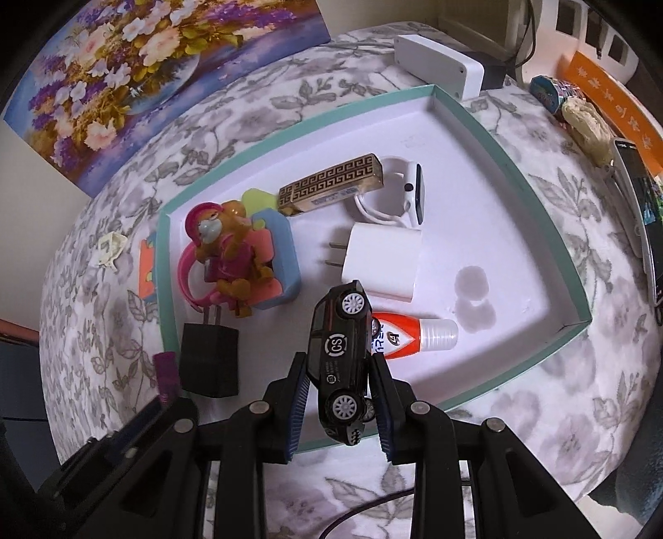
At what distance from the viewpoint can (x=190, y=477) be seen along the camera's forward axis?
0.160 feet

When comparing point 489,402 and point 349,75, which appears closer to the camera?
point 489,402

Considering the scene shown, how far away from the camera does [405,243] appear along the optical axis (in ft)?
0.458

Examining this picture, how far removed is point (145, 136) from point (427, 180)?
0.488m

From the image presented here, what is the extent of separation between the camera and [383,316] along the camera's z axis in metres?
0.142

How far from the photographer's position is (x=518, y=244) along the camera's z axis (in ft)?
0.482

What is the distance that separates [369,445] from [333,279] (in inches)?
4.55

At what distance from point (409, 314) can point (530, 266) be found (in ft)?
0.320

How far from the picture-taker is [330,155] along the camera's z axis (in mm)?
197

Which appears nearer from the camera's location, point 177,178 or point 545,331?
point 545,331

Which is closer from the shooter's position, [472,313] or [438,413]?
[438,413]

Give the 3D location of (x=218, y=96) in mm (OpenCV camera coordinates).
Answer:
(-188, -311, 283)

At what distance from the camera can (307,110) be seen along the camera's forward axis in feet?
0.729

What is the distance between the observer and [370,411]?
0.104m

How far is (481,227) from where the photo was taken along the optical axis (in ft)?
0.511

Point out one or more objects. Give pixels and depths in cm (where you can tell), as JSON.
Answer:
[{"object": "flower painting", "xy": [137, 71]}, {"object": "black charger", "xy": [211, 365], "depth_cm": 15.1}, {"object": "phone", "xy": [638, 216]}, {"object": "white charger", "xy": [383, 263], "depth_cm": 14.0}, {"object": "gold patterned box", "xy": [332, 185], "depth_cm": 15.6}, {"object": "black toy car", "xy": [342, 369], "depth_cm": 9.8}]

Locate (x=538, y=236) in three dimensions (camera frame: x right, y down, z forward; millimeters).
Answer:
(144, -40, 136)

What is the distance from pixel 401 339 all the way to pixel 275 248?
0.100 meters
